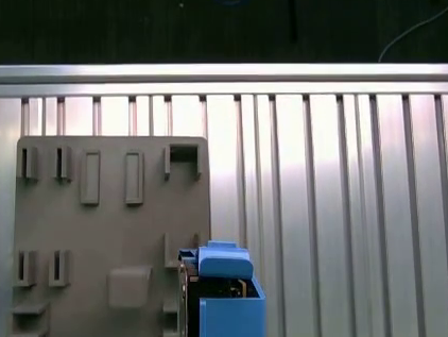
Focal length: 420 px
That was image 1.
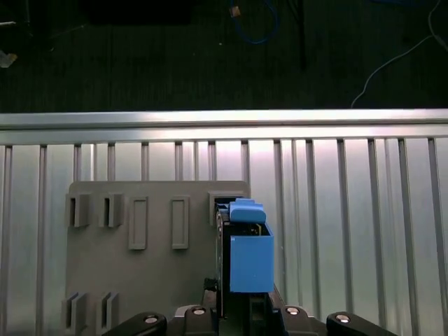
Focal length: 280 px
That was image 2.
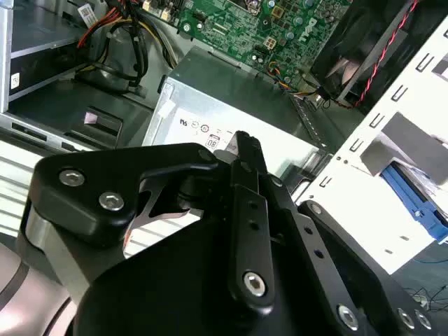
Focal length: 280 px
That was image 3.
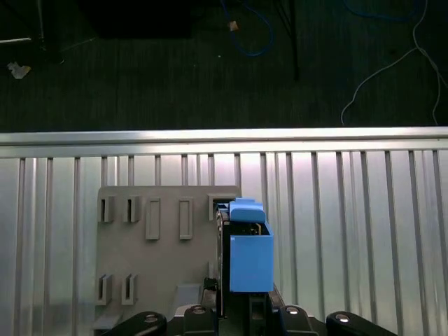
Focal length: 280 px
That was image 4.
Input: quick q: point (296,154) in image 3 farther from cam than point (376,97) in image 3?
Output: Yes.
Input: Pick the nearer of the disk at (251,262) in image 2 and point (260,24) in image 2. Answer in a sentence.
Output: The disk at (251,262) in image 2 is nearer.
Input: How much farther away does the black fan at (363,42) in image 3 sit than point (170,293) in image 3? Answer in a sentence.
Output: I'd say 14.3 centimetres.
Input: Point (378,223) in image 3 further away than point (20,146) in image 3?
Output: Yes.
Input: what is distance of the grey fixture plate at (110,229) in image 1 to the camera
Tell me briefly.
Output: Roughly 43.5 centimetres from the viewpoint.
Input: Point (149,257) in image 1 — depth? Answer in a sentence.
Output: I'd say 43.7 centimetres.
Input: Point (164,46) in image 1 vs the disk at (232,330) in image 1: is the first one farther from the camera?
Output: Yes.
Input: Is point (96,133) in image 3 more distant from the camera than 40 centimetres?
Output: No.
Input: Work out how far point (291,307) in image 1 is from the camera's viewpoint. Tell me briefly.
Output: 45.8 centimetres or so.
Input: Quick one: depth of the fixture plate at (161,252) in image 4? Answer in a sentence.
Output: The camera is 39.3 centimetres from the fixture plate at (161,252) in image 4.
